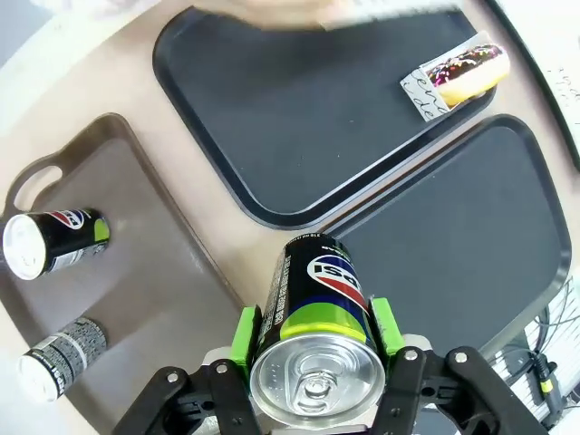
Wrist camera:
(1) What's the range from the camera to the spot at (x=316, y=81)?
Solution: 30.4 centimetres
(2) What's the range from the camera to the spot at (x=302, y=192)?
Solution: 31.9 centimetres
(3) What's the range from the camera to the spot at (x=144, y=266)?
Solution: 31.7 centimetres
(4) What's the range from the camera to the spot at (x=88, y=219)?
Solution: 26.7 centimetres
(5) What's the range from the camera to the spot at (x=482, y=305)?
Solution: 35.5 centimetres
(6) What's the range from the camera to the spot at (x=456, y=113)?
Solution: 31.8 centimetres
